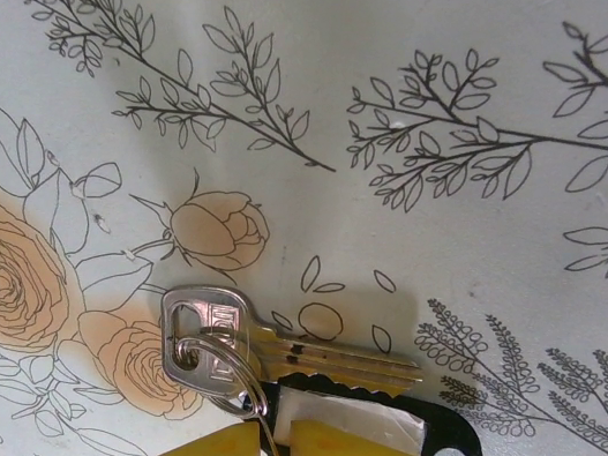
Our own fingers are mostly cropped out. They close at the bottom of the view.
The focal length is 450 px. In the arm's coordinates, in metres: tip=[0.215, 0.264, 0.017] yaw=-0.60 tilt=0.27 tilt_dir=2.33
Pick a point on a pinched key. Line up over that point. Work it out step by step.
Pinched key: pixel (226, 316)
Where the gripper would land: (280, 428)
Offset right in the picture ≈ -0.011 m
Offset up in the picture ≈ 0.025 m
Picture right, in the arm's axes = (cos(yaw), sin(yaw)) = (cos(-0.60), sin(-0.60)) = (0.825, -0.565)
Picture up, in the arm's axes = (-sin(yaw), cos(yaw)) = (0.565, 0.825)
Move = offset right × picture right + offset up × picture up = -0.011 × (0.825, -0.565) + 0.025 × (0.565, 0.825) = (0.005, 0.027) m
Goal = tip + move = (0.215, 0.264) + (0.005, 0.027) = (0.220, 0.291) m
Distance to move = √(0.005² + 0.027²) = 0.027 m
Lined up before the move (within 0.02 m)? 0.027 ≥ 0.02, so no
